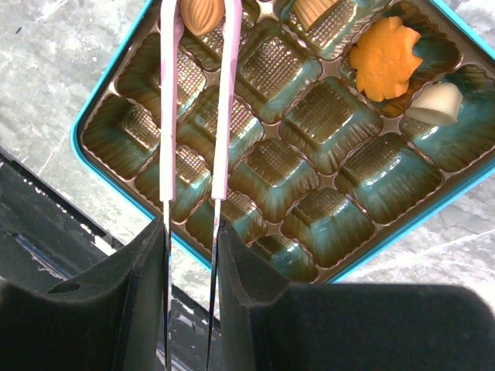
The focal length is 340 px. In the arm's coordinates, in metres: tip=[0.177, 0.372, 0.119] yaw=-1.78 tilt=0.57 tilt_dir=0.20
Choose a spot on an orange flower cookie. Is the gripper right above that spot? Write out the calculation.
Orange flower cookie: at (384, 58)
Where the gripper would land: (228, 169)
Offset right in the picture ≈ 0.084 m
Offset up in the picture ≈ 0.071 m
Picture right, in the arm's axes = (cos(yaw), sin(yaw)) = (cos(-1.78), sin(-1.78)) = (-0.208, -0.978)
Picture up, in the arm's axes = (-sin(yaw), cos(yaw)) = (0.978, -0.208)
Move = offset right * picture right + offset up * picture up = 0.084 * (-0.208, -0.978) + 0.071 * (0.978, -0.208) = (0.052, -0.097) m
Goal = tip + move = (0.177, 0.372) + (0.052, -0.097) = (0.229, 0.275) m
Length of the move = sqrt(0.052^2 + (-0.097)^2) = 0.110 m
Lined up (within 0.02 m)? 0.110 >= 0.02, so no
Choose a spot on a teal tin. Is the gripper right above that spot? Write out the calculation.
Teal tin: at (106, 79)
Where the gripper would land: (228, 169)
Offset right in the picture ≈ -0.064 m
Offset up in the picture ≈ 0.060 m
Picture right, in the arm's axes = (cos(yaw), sin(yaw)) = (cos(-1.78), sin(-1.78)) = (-0.208, -0.978)
Picture up, in the arm's axes = (-sin(yaw), cos(yaw)) = (0.978, -0.208)
Move = offset right * picture right + offset up * picture up = -0.064 * (-0.208, -0.978) + 0.060 * (0.978, -0.208) = (0.072, 0.050) m
Goal = tip + move = (0.177, 0.372) + (0.072, 0.050) = (0.249, 0.422) m
Length of the move = sqrt(0.072^2 + 0.050^2) = 0.088 m
Lined up (within 0.02 m)? 0.088 >= 0.02, so no
